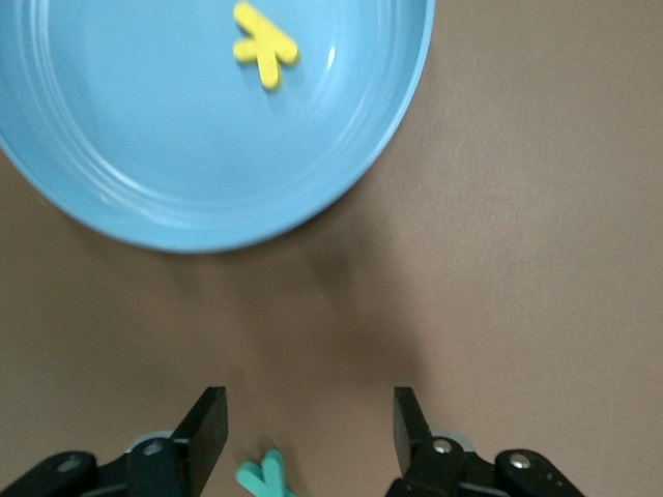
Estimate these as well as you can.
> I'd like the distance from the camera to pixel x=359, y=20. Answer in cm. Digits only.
16.7
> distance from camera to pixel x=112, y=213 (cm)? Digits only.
17.5
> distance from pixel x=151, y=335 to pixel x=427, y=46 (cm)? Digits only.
18.2
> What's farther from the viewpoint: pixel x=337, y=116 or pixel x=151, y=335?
pixel x=151, y=335
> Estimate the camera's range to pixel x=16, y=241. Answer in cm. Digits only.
20.5
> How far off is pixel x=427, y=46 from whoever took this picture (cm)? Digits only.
14.8
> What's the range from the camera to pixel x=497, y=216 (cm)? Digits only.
17.8
